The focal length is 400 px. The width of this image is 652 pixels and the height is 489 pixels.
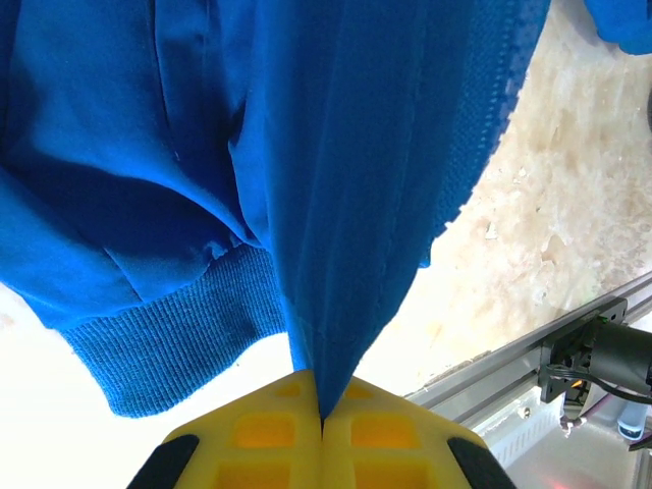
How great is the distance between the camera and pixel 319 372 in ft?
0.288

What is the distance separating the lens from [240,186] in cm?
14.9

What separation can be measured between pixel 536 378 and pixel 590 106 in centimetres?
26.1

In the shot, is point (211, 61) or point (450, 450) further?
point (211, 61)

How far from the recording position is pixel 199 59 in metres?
0.141

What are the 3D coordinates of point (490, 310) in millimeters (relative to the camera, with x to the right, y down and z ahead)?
(136, 49, 316)

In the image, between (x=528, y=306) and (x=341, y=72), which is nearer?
(x=341, y=72)

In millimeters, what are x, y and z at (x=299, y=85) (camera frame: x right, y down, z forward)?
(-6, -47, 114)

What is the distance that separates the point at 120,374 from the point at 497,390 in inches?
12.32

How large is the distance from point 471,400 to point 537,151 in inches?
8.18

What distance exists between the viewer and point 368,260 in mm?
98

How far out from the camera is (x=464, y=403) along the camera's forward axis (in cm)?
31.6

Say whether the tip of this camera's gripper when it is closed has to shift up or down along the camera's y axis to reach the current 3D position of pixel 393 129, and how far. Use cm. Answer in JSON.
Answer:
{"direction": "up", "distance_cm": 6.5}

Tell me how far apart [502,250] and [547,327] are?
132 millimetres

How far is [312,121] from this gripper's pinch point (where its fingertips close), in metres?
0.073

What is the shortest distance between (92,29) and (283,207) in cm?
8.2

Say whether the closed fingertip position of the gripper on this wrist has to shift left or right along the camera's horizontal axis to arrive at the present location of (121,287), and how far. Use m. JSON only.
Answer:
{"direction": "left", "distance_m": 0.068}

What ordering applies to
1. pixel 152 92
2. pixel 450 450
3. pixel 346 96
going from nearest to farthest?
pixel 450 450, pixel 346 96, pixel 152 92

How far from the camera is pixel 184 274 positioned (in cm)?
14.8

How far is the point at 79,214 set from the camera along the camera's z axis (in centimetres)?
12.9

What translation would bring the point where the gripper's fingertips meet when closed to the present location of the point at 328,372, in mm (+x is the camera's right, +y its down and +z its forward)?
(1, -7, -7)

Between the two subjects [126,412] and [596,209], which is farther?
[596,209]

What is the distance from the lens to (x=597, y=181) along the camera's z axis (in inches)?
15.73

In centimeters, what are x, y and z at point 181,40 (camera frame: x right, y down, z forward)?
(-4.7, -7.1, 13.7)

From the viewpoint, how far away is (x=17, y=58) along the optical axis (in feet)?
0.382

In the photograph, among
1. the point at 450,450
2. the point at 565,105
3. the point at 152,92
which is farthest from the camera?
the point at 565,105

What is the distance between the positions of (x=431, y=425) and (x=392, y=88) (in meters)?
0.082
